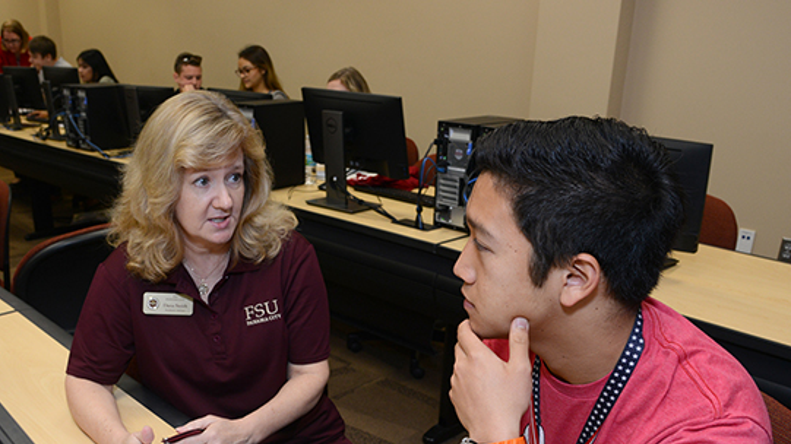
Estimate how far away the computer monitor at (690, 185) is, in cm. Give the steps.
Opposite edges: (688, 140), (674, 250)
Physical size: about 34.7 cm
Size in the image = sqrt((688 - 674)^2 + (250 - 140)^2) = 111 px
Focal length: about 630 px
Depth = focal length * physical size / size in the image = 630 * 34.7 / 111 = 196.9 cm
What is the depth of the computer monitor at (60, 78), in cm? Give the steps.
Opposite edges: (41, 76), (78, 77)
Physical size: about 30.3 cm
Size in the image = sqrt((78 - 41)^2 + (77 - 76)^2) = 37 px
Depth = focal length * physical size / size in the image = 630 * 30.3 / 37 = 515.9 cm
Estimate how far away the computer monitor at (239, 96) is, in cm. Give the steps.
Opposite edges: (206, 90), (272, 97)
Physical size: about 37.9 cm
Size in the image = sqrt((272 - 206)^2 + (97 - 90)^2) = 66 px
Depth = focal length * physical size / size in the image = 630 * 37.9 / 66 = 361.8 cm
